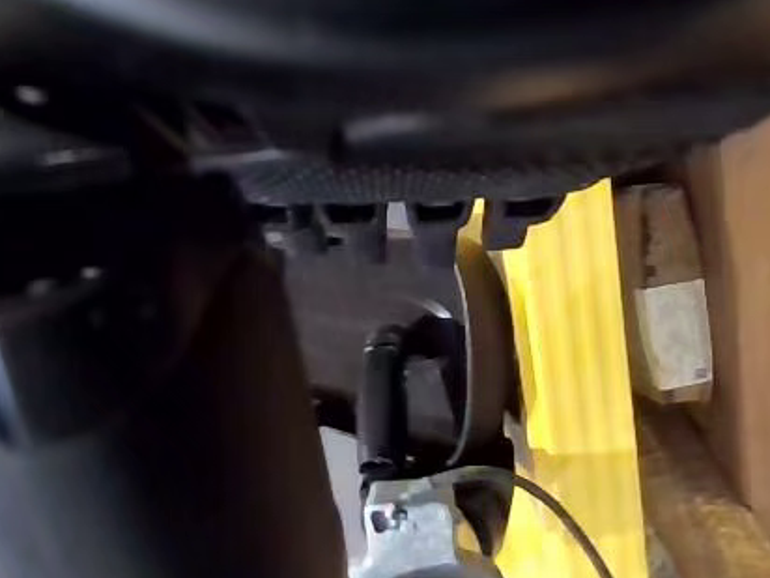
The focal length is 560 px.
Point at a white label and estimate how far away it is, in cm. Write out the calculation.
Pixel: (671, 311)
Edge pixels: (668, 284), (681, 387)
Apparent size = sqrt((681 - 668)**2 + (387 - 284)**2) = 104 px
Actual size ~ 8.9 cm
Depth = focal length * actual size / apparent size = 560 * 8.9 / 104 = 47.9 cm
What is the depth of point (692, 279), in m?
0.439
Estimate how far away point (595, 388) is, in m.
0.253
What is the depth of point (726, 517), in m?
0.491
